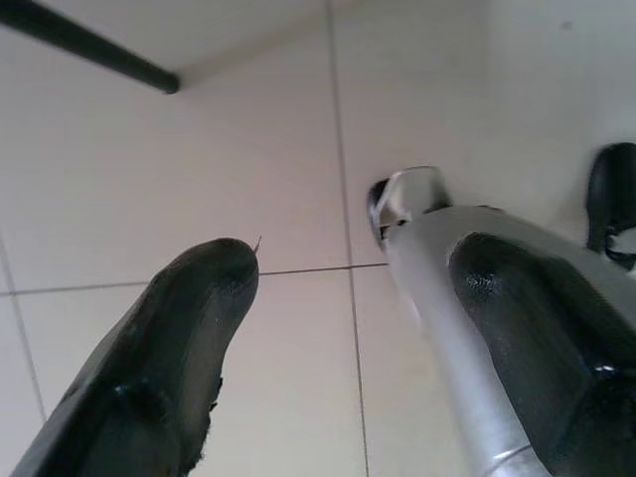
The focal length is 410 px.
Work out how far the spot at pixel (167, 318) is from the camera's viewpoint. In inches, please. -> 2.6 in
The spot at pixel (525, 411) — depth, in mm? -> 72 mm
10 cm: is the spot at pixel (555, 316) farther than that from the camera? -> No
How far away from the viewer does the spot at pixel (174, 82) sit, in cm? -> 59.2 cm
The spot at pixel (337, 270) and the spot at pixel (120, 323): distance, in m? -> 0.594 m
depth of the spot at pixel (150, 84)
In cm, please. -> 53.9 cm
